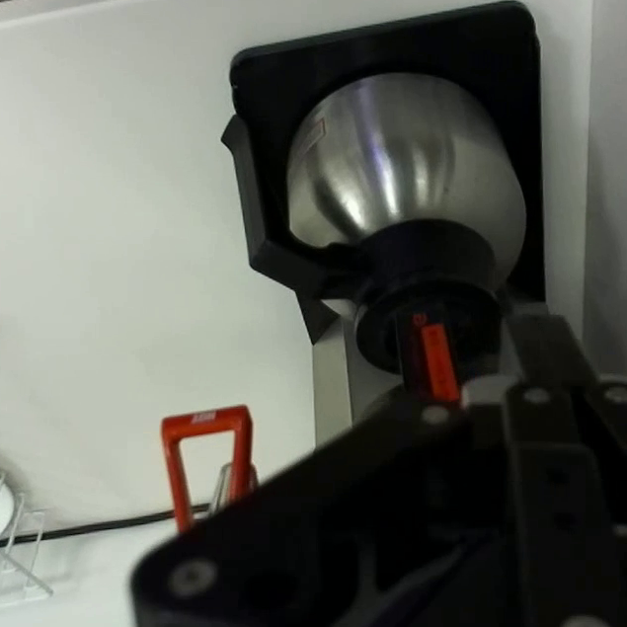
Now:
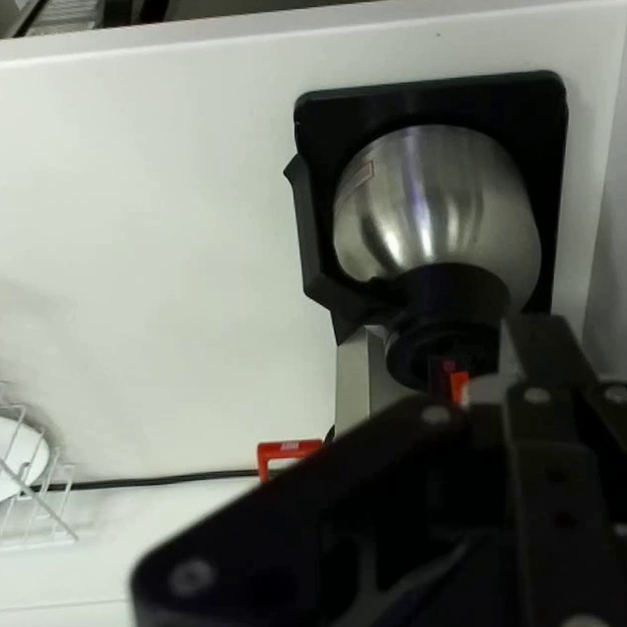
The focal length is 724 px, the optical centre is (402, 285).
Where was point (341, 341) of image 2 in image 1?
[315, 338]
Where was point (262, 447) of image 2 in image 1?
[173, 424]
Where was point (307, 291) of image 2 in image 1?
[255, 264]
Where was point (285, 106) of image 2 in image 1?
[222, 67]
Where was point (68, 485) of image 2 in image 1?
[39, 534]
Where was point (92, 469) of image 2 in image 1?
[64, 514]
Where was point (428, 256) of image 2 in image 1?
[394, 214]
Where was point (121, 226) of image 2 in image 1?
[56, 230]
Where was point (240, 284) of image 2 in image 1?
[198, 286]
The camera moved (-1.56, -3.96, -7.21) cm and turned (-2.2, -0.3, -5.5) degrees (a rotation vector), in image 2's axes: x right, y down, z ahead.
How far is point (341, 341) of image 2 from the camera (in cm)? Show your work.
In image 1: (315, 338)
Lens distortion: small
With the camera's turn undone = (315, 338) rotated by (2.2, 0.3, 5.5) degrees = (316, 302)
Parallax in y = 302 - 341 = -39 px
Pixels from centre = 302 - 285 = 17 px
Depth = (focal length * move down - pixels from centre * move ahead) / parallax = (724 * (-3.96) - 17 * (-7.21)) / (-39) = (-2867.04 - (-122.57)) / (-39) = -2744.47 / (-39) = 70.4 cm
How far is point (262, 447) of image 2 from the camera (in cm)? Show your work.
In image 1: (173, 424)
Lens distortion: small
With the camera's turn undone = (173, 424) rotated by (2.2, 0.3, 5.5) degrees = (168, 373)
Parallax in x = 168 - 262 = -94 px
Pixels from centre = 168 - 402 = -234 px
Depth = (focal length * move right - pixels from centre * move ahead) / parallax = (724 * (-1.56) - (-234) * (-7.21)) / (-94) = (-1129.44 - 1687.14) / (-94) = -2816.58 / (-94) = 30.0 cm
